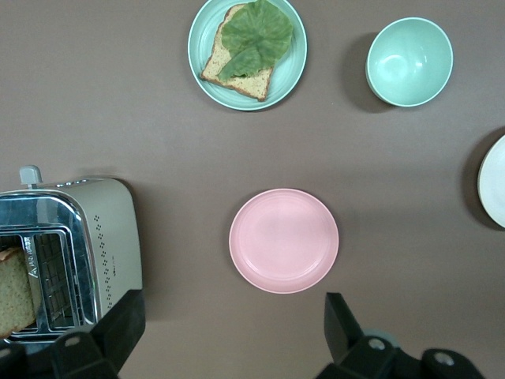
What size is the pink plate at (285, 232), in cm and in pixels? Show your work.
Real size ~ 20.0 cm
Edges: (245, 279), (321, 203)
Apparent size = sqrt((321 - 245)**2 + (279 - 203)**2) = 107 px
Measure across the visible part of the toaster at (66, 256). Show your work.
Real size ~ 18.0 cm
Edges: (25, 259), (140, 253)
Apparent size = sqrt((140 - 25)**2 + (259 - 253)**2) = 115 px
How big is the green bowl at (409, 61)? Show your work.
Real size ~ 13.5 cm
Edges: (409, 17), (409, 106)
Apparent size = 106 - 17 = 89 px
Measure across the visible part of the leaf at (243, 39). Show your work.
Real size ~ 10.2 cm
Edges: (226, 23), (272, 65)
Apparent size = sqrt((272 - 226)**2 + (65 - 23)**2) = 62 px
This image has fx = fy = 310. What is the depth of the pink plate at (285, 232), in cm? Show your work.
Depth = focal length * real size / apparent size = 310 * 20.0 / 107 = 57.9 cm
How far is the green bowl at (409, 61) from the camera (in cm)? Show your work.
Depth = focal length * real size / apparent size = 310 * 13.5 / 89 = 47.0 cm
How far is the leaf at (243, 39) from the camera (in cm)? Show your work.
Depth = focal length * real size / apparent size = 310 * 10.2 / 62 = 51.0 cm
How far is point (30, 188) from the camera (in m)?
0.433
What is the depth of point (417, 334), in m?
0.607
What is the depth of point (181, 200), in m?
0.576
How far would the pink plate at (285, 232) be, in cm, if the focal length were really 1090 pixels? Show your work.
Depth = focal length * real size / apparent size = 1090 * 20.0 / 107 = 203.7 cm
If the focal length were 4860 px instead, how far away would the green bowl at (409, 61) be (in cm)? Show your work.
Depth = focal length * real size / apparent size = 4860 * 13.5 / 89 = 737.2 cm
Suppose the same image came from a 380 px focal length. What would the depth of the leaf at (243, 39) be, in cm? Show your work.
Depth = focal length * real size / apparent size = 380 * 10.2 / 62 = 62.5 cm
